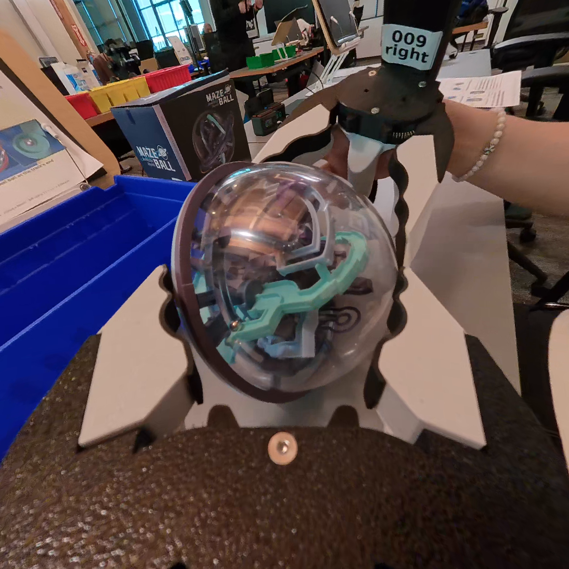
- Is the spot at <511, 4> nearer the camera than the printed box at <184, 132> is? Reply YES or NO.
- NO
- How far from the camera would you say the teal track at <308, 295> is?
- 11.2 centimetres
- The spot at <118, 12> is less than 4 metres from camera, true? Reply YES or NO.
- NO
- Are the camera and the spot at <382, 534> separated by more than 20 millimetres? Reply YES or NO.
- YES
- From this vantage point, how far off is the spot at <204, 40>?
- 307.2 centimetres
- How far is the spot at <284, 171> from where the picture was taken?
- 13.8 centimetres
